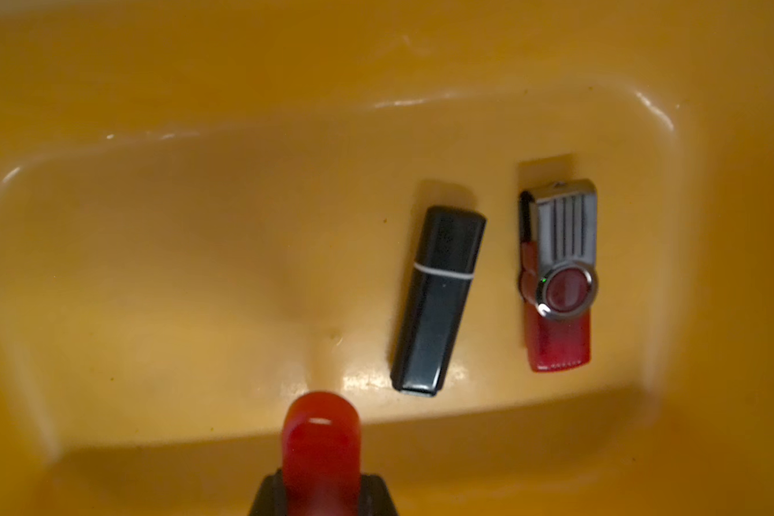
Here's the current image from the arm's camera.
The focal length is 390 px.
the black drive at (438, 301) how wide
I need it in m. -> 0.017 m.
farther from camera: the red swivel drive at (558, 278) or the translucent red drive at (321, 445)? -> The red swivel drive.
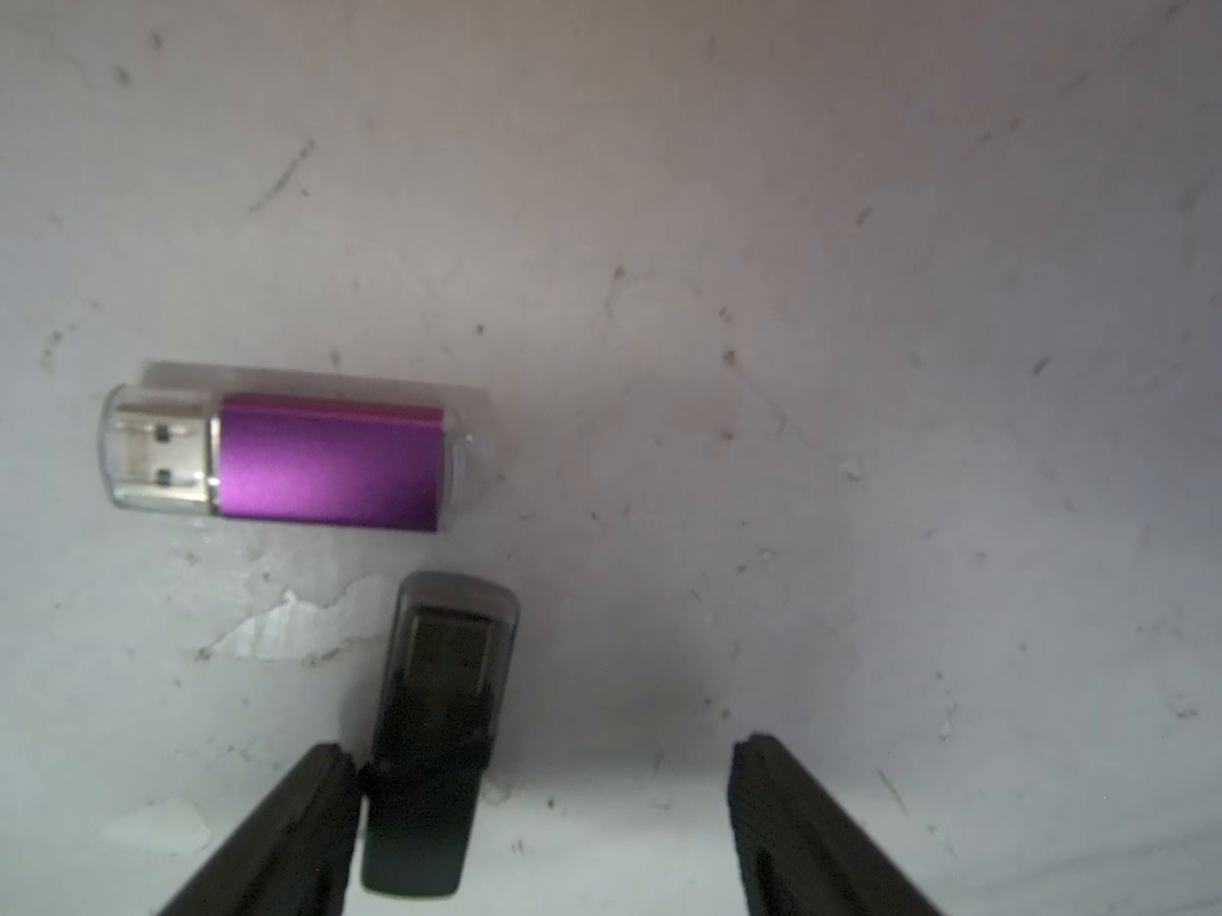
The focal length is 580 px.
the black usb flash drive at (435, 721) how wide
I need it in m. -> 0.019 m.
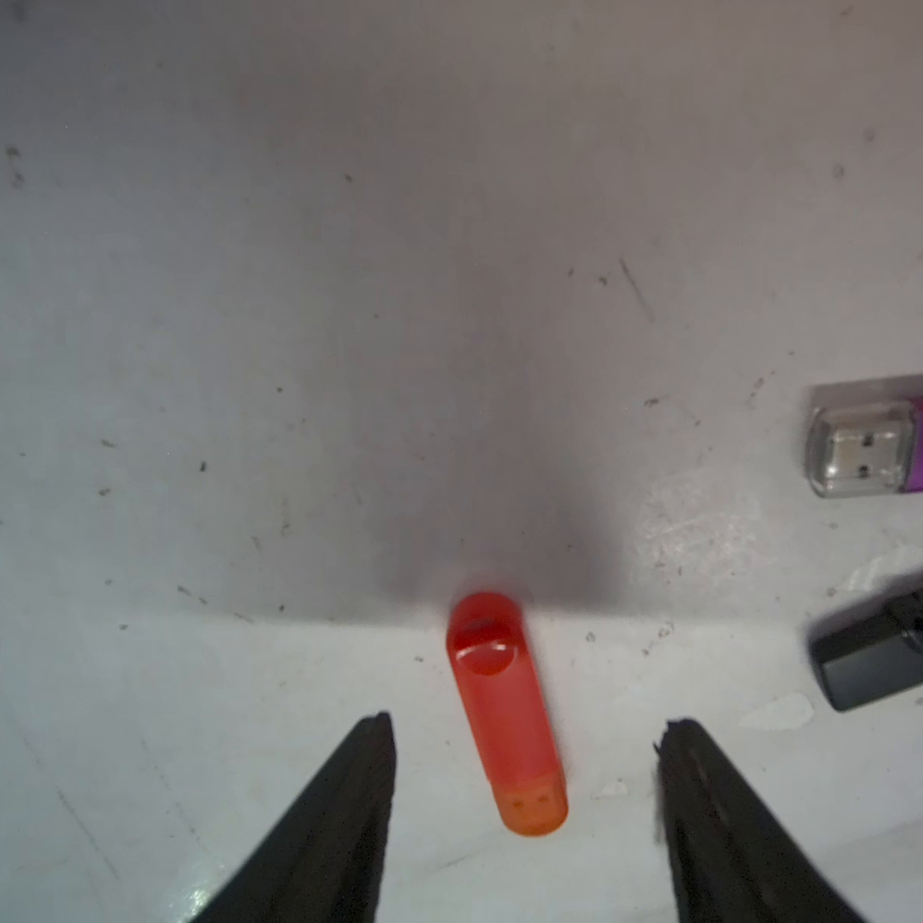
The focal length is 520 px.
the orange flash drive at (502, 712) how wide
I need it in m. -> 0.018 m.
